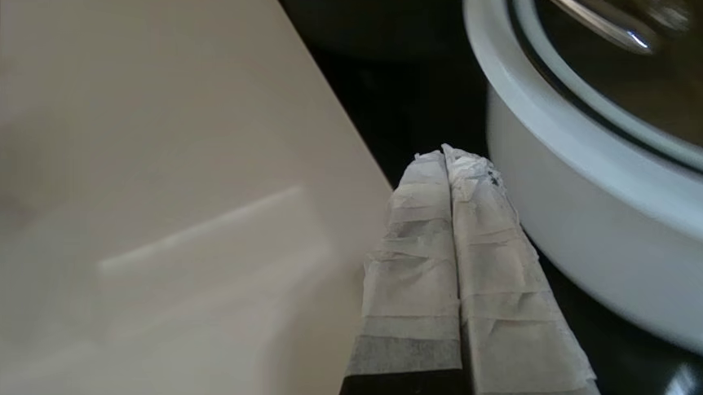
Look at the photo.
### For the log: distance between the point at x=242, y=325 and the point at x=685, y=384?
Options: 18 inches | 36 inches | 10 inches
10 inches

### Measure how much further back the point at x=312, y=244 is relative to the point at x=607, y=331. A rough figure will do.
2 inches

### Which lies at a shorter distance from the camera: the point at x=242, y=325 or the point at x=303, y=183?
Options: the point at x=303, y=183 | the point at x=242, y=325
the point at x=242, y=325

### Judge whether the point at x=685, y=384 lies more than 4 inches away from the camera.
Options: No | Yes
Yes

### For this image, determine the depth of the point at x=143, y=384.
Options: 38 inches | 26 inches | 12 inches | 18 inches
12 inches

